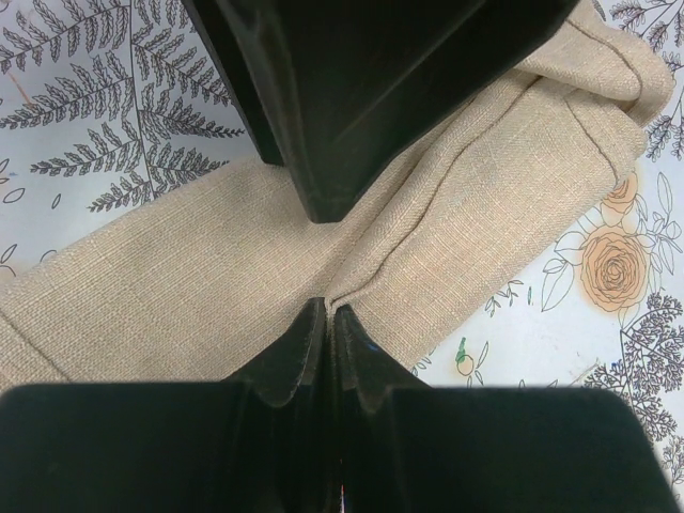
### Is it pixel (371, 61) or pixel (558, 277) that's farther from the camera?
pixel (558, 277)

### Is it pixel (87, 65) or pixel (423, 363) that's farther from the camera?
pixel (423, 363)

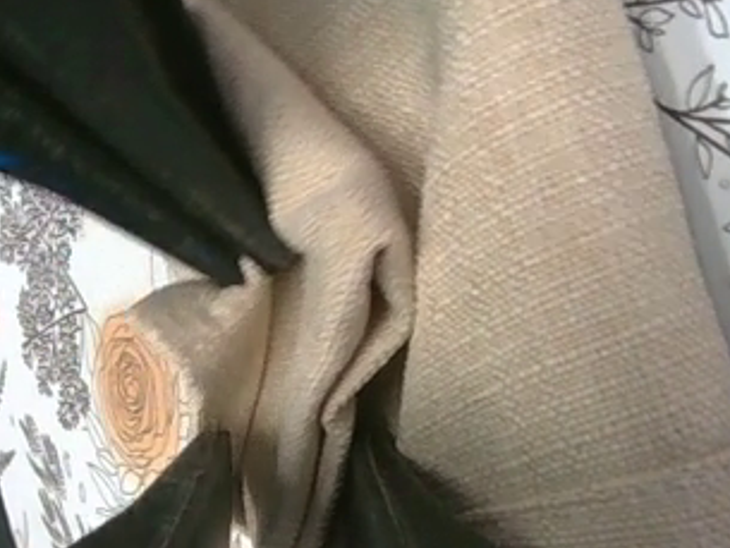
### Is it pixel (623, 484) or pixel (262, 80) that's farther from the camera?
pixel (262, 80)

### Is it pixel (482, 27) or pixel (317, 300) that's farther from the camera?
pixel (317, 300)

